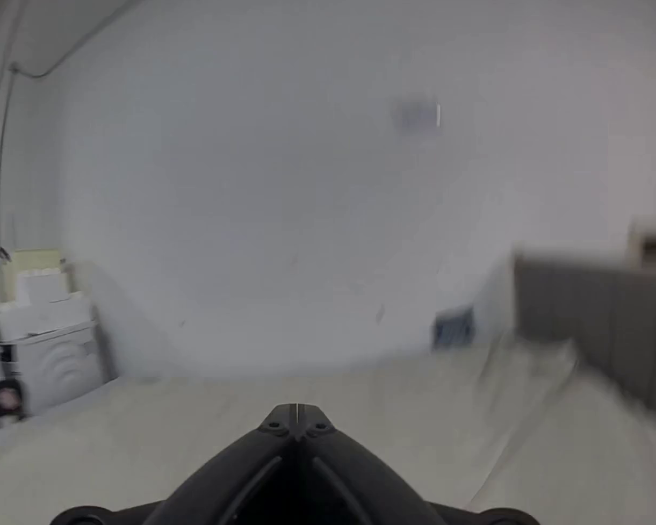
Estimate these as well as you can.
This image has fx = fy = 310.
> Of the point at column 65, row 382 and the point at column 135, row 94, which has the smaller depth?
point at column 65, row 382
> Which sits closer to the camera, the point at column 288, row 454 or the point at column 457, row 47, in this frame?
point at column 288, row 454
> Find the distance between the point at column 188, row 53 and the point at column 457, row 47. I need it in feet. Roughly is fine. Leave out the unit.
5
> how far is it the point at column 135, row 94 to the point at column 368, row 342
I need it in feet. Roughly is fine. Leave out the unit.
6
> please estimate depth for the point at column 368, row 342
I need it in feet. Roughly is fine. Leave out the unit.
4
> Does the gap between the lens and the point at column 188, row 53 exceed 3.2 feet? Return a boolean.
true
